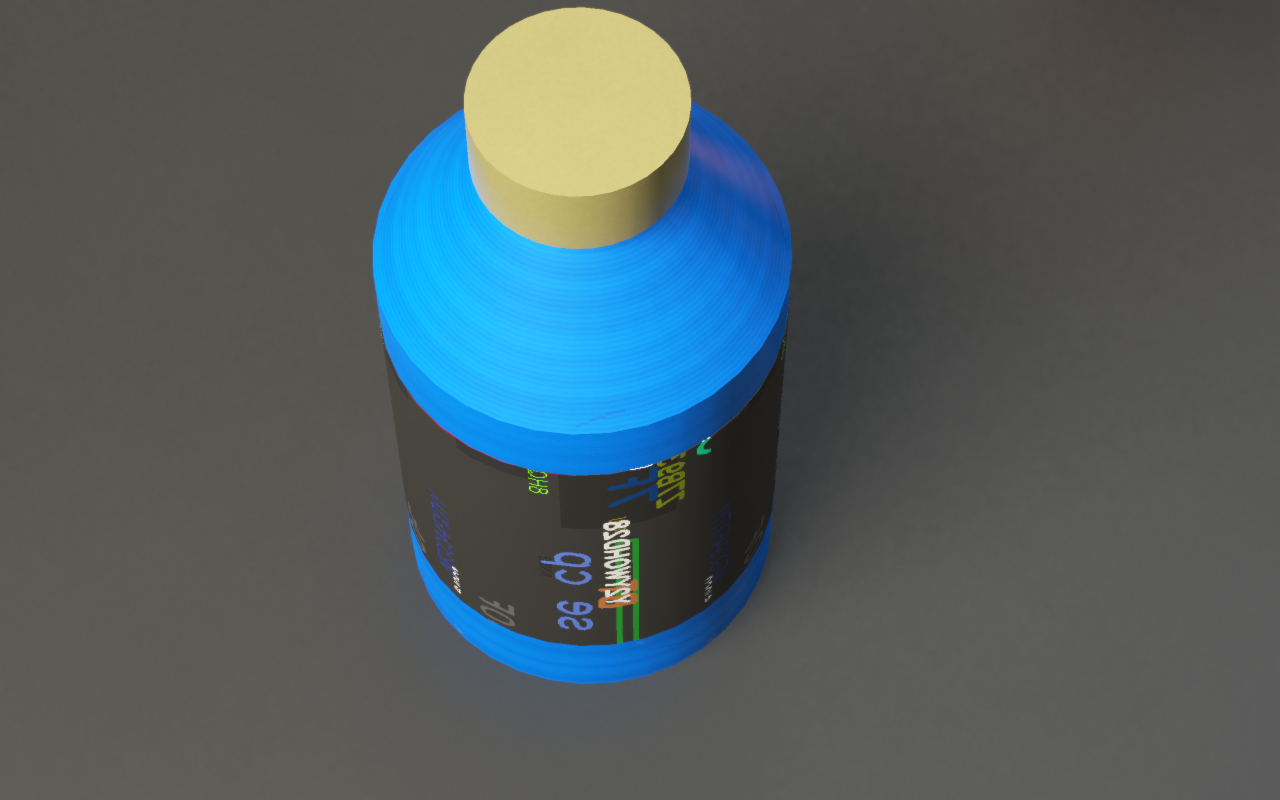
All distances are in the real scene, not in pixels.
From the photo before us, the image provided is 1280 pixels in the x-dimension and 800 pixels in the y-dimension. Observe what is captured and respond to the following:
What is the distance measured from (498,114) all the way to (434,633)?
125 mm

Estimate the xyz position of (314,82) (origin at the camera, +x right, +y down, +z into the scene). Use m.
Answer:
(-0.058, -0.057, 0.567)

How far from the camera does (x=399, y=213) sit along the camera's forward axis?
0.447m

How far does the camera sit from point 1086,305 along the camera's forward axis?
0.545 meters

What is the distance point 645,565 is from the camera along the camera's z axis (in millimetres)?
475

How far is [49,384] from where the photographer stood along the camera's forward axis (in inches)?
21.17

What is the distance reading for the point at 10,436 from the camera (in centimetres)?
53.3

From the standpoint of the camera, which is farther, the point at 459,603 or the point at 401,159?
the point at 401,159

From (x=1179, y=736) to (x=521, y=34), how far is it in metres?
0.167

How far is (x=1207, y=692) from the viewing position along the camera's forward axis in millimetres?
510

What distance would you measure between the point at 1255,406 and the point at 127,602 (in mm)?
191

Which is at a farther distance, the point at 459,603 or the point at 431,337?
the point at 459,603

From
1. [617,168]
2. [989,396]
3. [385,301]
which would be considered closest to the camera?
[617,168]

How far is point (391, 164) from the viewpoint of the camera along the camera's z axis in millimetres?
559

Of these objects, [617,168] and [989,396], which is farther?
[989,396]

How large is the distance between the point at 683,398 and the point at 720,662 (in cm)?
8.7

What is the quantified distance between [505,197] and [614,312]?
0.077 feet

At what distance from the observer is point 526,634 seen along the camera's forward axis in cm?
49.8

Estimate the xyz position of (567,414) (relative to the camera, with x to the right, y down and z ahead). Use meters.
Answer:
(-0.010, 0.002, 0.435)

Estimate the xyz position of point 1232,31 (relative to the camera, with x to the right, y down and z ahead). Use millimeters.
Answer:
(107, -67, 573)

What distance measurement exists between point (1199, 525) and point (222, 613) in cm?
16.2

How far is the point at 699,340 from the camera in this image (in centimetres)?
43.5

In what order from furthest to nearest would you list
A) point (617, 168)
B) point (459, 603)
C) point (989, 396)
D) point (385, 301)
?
1. point (989, 396)
2. point (459, 603)
3. point (385, 301)
4. point (617, 168)
